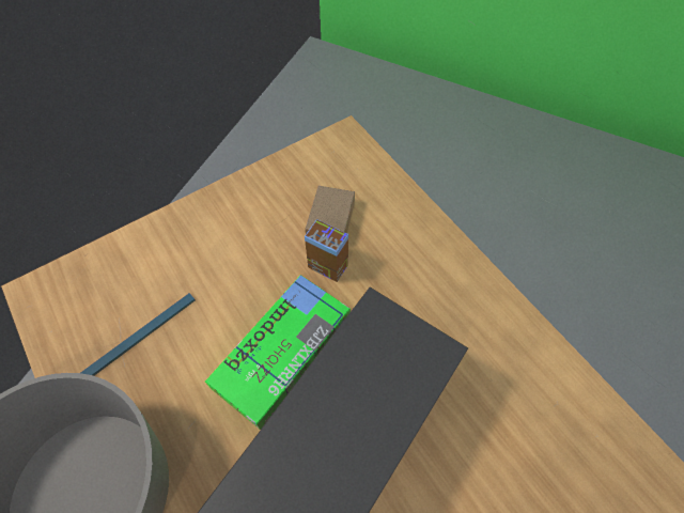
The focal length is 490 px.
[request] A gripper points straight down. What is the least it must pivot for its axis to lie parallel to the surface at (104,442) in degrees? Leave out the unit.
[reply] 90
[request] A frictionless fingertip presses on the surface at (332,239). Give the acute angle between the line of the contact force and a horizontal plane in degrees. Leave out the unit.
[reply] 90
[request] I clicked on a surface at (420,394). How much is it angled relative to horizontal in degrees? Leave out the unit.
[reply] 0
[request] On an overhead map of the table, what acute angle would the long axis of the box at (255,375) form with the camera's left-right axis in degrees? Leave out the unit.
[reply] 53
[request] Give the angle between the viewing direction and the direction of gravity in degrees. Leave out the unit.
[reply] 30
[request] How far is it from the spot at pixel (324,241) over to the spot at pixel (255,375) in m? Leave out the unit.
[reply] 0.129
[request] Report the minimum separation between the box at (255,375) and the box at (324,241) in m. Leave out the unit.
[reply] 0.020
